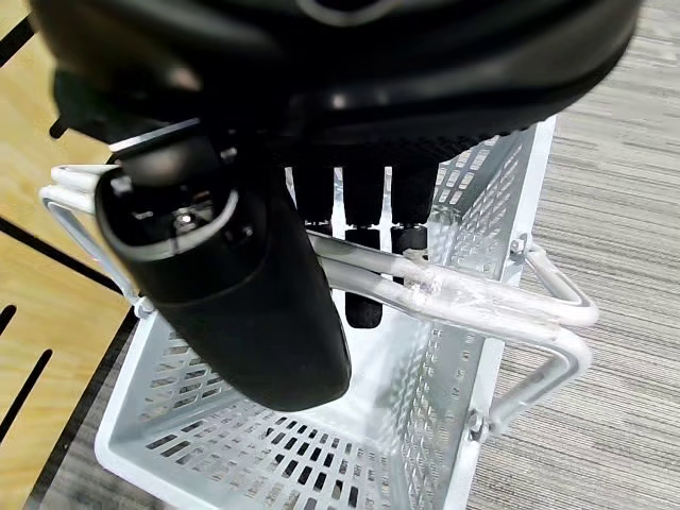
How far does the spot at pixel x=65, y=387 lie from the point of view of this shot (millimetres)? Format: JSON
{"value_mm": 492}
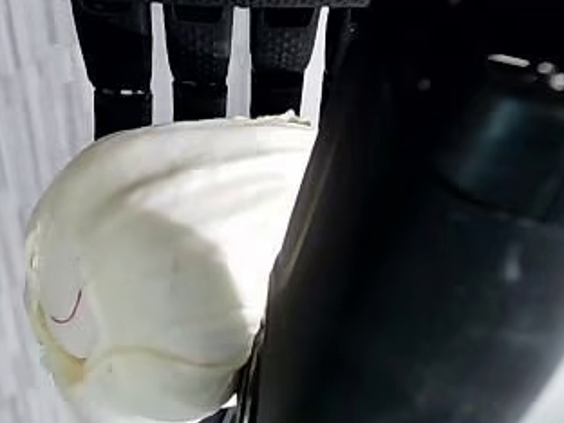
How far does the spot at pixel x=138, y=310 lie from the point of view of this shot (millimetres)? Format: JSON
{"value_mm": 100}
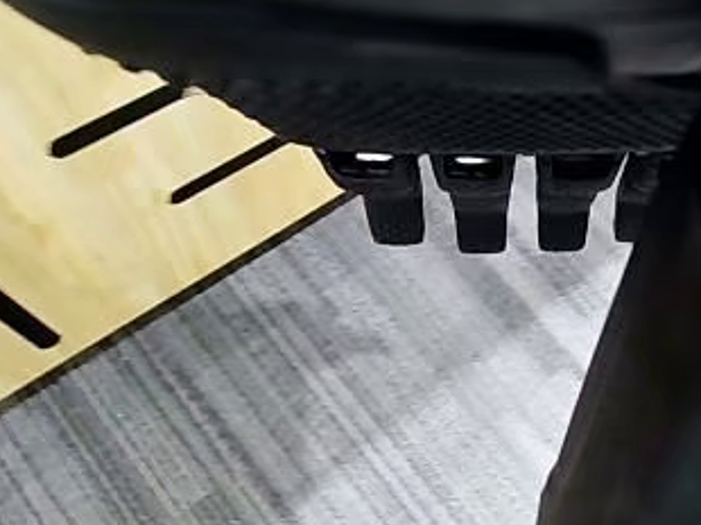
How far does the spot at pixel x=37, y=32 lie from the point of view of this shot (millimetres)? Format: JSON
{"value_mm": 373}
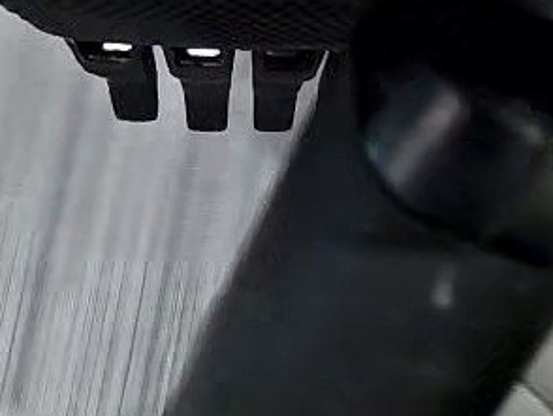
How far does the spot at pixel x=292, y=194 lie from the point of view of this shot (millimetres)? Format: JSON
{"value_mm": 66}
